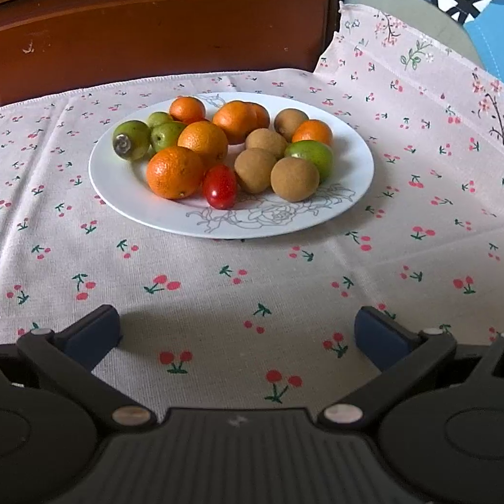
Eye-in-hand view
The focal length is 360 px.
Side to side, the width of the red tomato at [221, 178] is about 0.8 in.
Measured point to point, the white plate at [119, 182] and the red tomato at [221, 178] are 2.7 in apart.
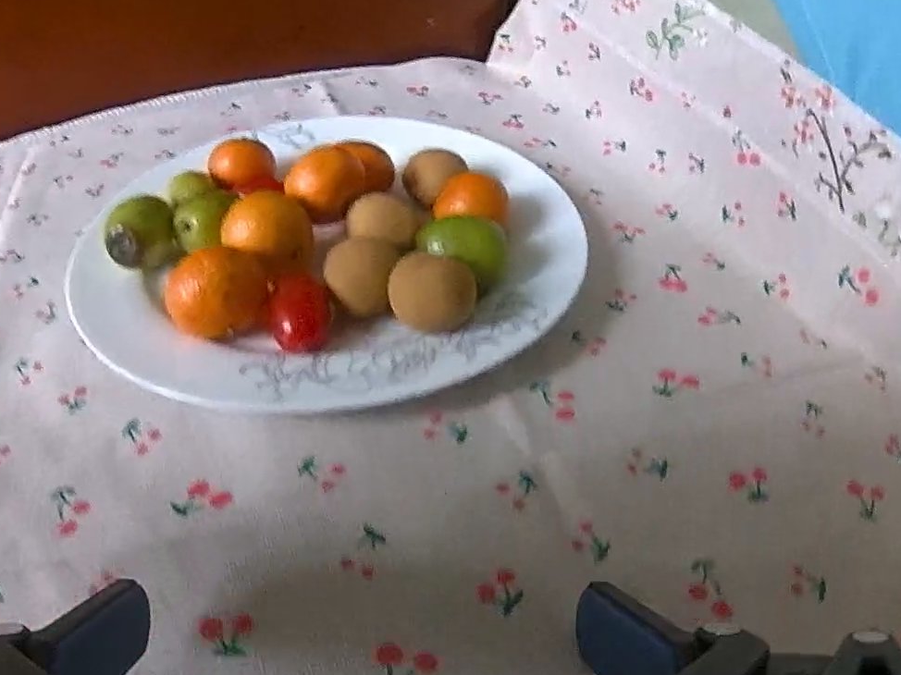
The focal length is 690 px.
Measured point to point, the red tomato at [302, 312] and the white plate at [378, 362] are 1.2 in apart.
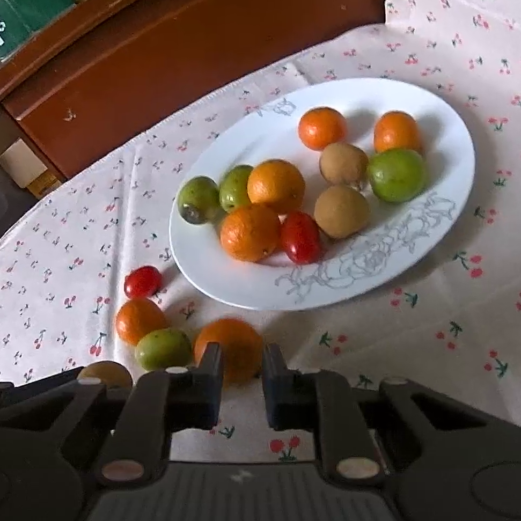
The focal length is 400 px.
Measured point to point, the orange at [252, 228] and the white plate at [362, 262] are 2.4 in apart.
